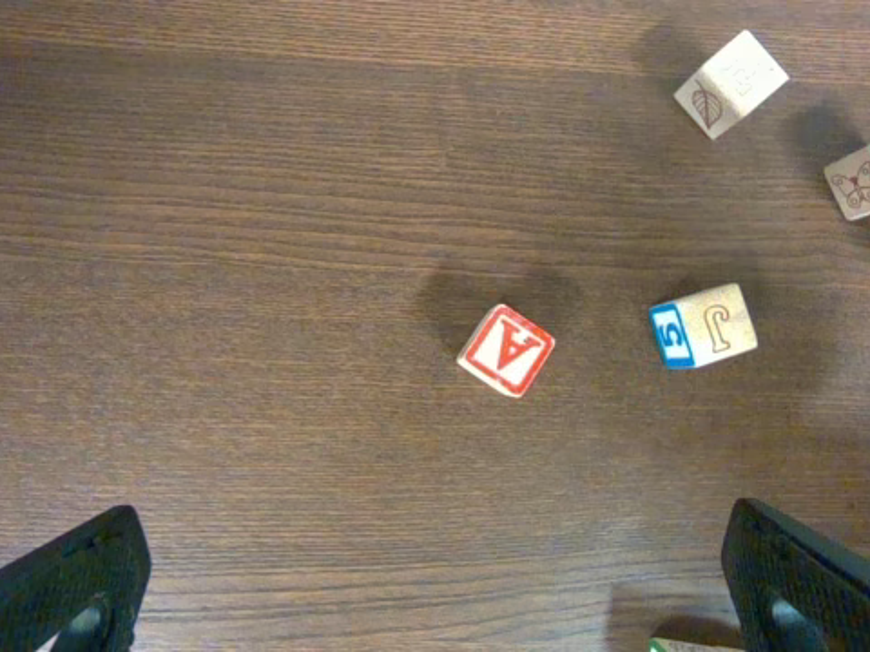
Left or right of the claw is the red-faced cube? Right
From the tips of the fingers, how far forward along the approach axis is the red-faced cube in cm? Around 14.9 cm
